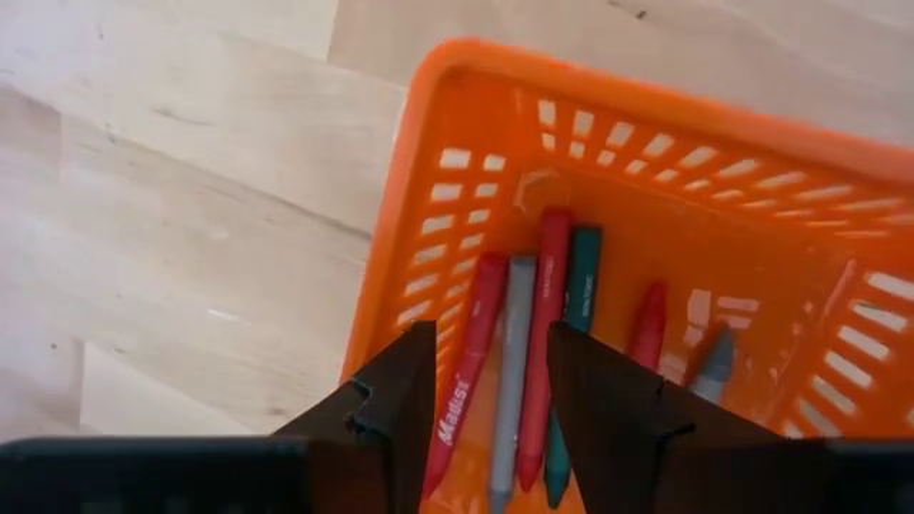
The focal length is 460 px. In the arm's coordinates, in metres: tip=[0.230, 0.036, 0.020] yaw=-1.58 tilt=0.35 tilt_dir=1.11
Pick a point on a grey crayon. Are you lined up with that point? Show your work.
Grey crayon: pixel (521, 271)
Where the gripper would land: (519, 307)
Error right in the picture ≈ 0.001 m
Error up in the picture ≈ 0.011 m
Picture right, in the arm's axes = (cos(yaw), sin(yaw)) = (cos(-1.58), sin(-1.58)) = (-0.009, -1.000)
Picture up, in the arm's axes = (-sin(yaw), cos(yaw)) = (1.000, -0.009)
Move = error right · picture right + error up · picture up = 0.001 · (-0.009, -1.000) + 0.011 · (1.000, -0.009) = (0.011, -0.001) m
New position = tip + move = (0.230, 0.036) + (0.011, -0.001) = (0.241, 0.035) m
Distance to move = √(0.011² + (-0.001)²) = 0.011 m
Lined up (within 0.02 m)? 0.011 < 0.02, so yes
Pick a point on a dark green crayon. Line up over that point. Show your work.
Dark green crayon: pixel (589, 234)
Where the gripper would land: (519, 307)
Error right in the picture ≈ 0.018 m
Error up in the picture ≈ 0.022 m
Picture right, in the arm's axes = (cos(yaw), sin(yaw)) = (cos(-1.58), sin(-1.58)) = (-0.009, -1.000)
Picture up, in the arm's axes = (-sin(yaw), cos(yaw)) = (1.000, -0.009)
Move = error right · picture right + error up · picture up = 0.018 · (-0.009, -1.000) + 0.022 · (1.000, -0.009) = (0.022, -0.018) m
New position = tip + move = (0.230, 0.036) + (0.022, -0.018) = (0.252, 0.018) m
Distance to move = √(0.022² + (-0.018)²) = 0.028 m
Already lined up (within 0.02 m)? 0.028 ≥ 0.02, so no
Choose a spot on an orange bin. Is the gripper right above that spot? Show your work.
Orange bin: pixel (750, 206)
Where the gripper would land: (519, 307)
Error right in the picture ≈ 0.056 m
Error up in the picture ≈ 0.032 m
Picture right, in the arm's axes = (cos(yaw), sin(yaw)) = (cos(-1.58), sin(-1.58)) = (-0.009, -1.000)
Picture up, in the arm's axes = (-sin(yaw), cos(yaw)) = (1.000, -0.009)
Move = error right · picture right + error up · picture up = 0.056 · (-0.009, -1.000) + 0.032 · (1.000, -0.009) = (0.031, -0.056) m
New position = tip + move = (0.230, 0.036) + (0.031, -0.056) = (0.261, -0.020) m
Distance to move = √(0.031² + (-0.056)²) = 0.064 m
Lined up (within 0.02 m)? 0.064 ≥ 0.02, so no
